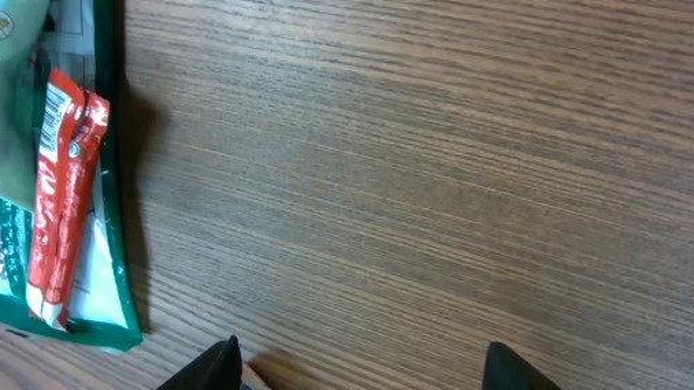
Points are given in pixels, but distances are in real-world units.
How far are the spot at pixel x=297, y=231 and the spot at pixel x=95, y=84 from each other? Use a full sentence. Measured point to point, the spot at pixel x=297, y=231 and the spot at pixel x=95, y=84 are 11.5 centimetres apart.
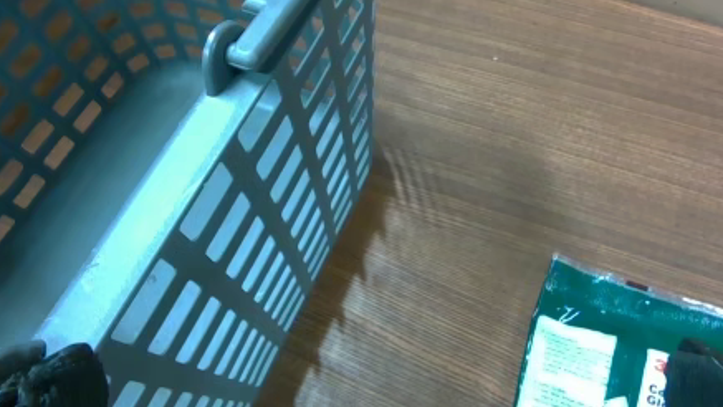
How far are the spot at pixel x=305, y=250 and the spot at pixel x=493, y=366 from each other? Use a full sentence. Measured point to point, the spot at pixel x=305, y=250 and the spot at pixel x=493, y=366 are 15.6 centimetres apart.
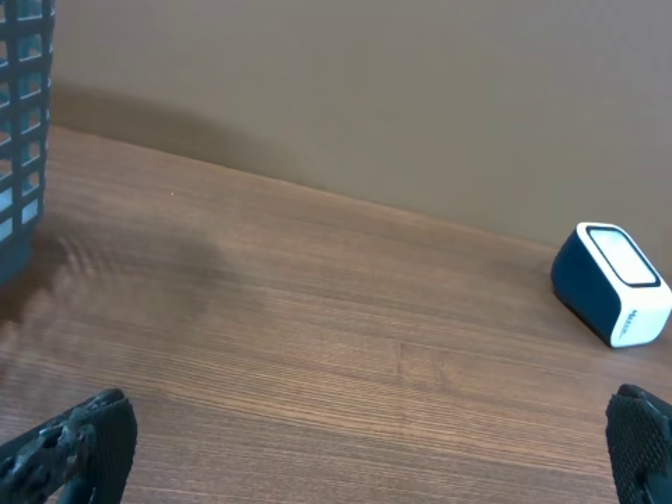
How far are the spot at pixel x=235, y=410 and the spot at pixel x=580, y=359 from each other? Use a full sentence. Measured point to point, the spot at pixel x=235, y=410 and the spot at pixel x=580, y=359 are 32.8 centimetres apart.
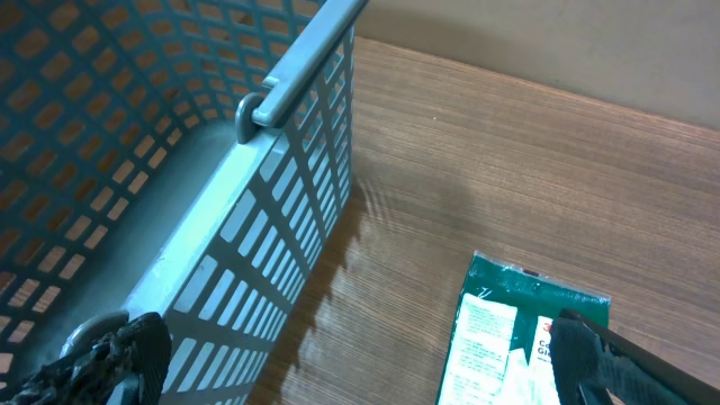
How far are the spot at pixel x=570, y=44 and the spot at pixel x=230, y=333 from each other? Use a full sentence. Measured point to point, the spot at pixel x=570, y=44 and the spot at pixel x=230, y=333 are 48.3 centimetres apart.
